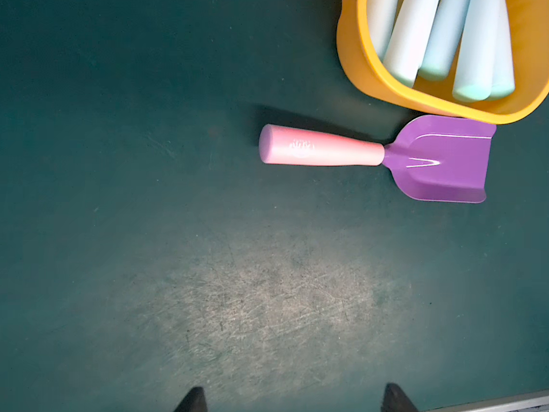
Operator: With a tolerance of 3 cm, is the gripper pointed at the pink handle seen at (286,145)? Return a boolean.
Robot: true
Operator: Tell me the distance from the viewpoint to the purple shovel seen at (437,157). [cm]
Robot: ~28.4 cm
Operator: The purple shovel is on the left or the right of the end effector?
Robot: right
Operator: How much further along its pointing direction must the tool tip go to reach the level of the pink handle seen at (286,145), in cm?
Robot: ~15.6 cm
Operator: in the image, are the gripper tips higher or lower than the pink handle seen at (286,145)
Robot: lower
